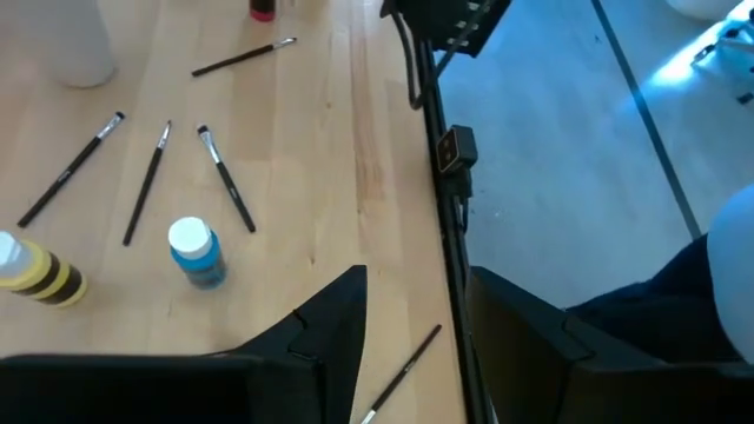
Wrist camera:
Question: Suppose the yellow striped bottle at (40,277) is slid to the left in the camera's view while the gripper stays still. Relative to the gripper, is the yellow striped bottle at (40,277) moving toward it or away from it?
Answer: away from it

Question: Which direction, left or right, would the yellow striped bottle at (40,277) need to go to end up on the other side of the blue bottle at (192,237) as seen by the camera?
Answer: right

